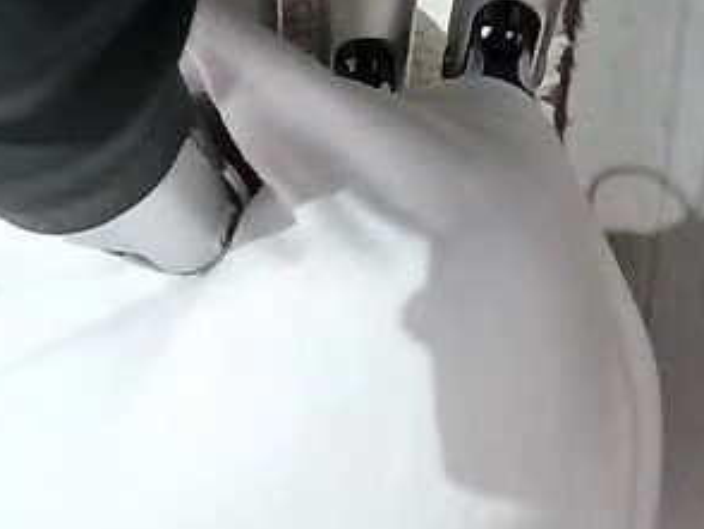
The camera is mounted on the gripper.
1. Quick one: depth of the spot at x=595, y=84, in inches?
Roughly 25.0 in.
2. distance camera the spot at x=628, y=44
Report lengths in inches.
Maybe 24.8 in.
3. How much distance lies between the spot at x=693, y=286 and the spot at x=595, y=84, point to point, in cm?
~17.3 cm
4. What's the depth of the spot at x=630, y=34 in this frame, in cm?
Estimated at 63.0 cm.
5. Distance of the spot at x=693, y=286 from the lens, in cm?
About 59.9 cm from the camera.
